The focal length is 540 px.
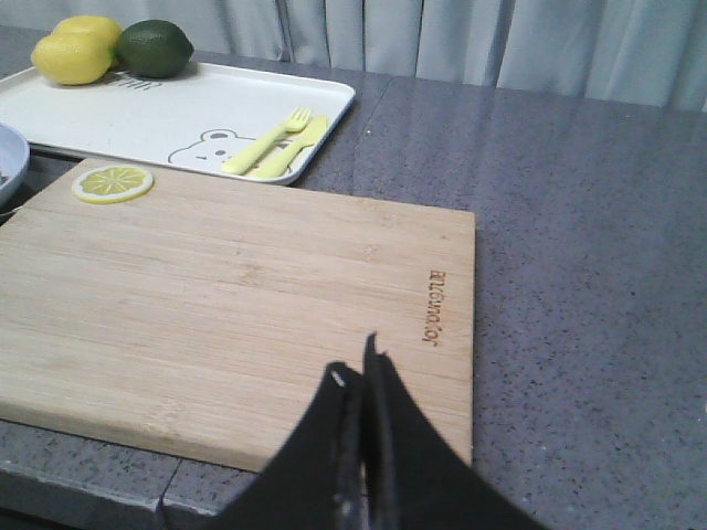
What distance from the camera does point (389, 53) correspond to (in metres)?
0.740

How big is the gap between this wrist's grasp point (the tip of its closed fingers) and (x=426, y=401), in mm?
167

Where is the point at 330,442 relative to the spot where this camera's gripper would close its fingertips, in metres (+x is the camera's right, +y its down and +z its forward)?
(-0.006, -0.004, -0.036)

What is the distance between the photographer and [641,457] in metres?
0.274

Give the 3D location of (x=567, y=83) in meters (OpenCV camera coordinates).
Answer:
(0.283, -0.220, 0.714)

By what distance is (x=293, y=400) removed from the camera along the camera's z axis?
0.271 m

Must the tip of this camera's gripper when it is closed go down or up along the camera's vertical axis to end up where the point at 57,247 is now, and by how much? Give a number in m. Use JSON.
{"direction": "up", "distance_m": 0.035}

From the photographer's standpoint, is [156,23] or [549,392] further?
[156,23]

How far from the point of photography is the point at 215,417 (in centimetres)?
26.1

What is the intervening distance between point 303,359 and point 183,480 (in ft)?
0.265

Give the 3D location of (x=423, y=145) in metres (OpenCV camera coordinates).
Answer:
(0.077, -0.112, 0.569)

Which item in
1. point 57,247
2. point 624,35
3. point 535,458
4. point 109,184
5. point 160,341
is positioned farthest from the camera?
point 624,35

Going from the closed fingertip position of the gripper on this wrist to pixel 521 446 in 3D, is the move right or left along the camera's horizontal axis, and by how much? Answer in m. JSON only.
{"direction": "right", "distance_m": 0.084}

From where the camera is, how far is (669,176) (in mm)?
541

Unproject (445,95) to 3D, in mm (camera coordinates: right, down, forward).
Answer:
(123, -200, 698)

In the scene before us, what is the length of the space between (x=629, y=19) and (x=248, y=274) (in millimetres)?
580

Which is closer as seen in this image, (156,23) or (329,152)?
(329,152)

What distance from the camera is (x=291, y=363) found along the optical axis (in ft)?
0.950

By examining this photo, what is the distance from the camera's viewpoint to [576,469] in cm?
26.7

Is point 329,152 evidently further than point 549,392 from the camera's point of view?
Yes

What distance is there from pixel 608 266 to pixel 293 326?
246 mm

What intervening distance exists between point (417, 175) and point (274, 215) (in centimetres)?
16.7

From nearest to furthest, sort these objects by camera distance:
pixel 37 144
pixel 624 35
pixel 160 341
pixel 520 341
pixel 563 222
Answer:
pixel 160 341
pixel 520 341
pixel 563 222
pixel 37 144
pixel 624 35

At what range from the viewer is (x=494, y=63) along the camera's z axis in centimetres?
72.3

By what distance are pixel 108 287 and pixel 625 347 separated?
31.9 centimetres

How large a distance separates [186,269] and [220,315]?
0.165 feet

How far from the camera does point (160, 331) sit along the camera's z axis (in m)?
0.305
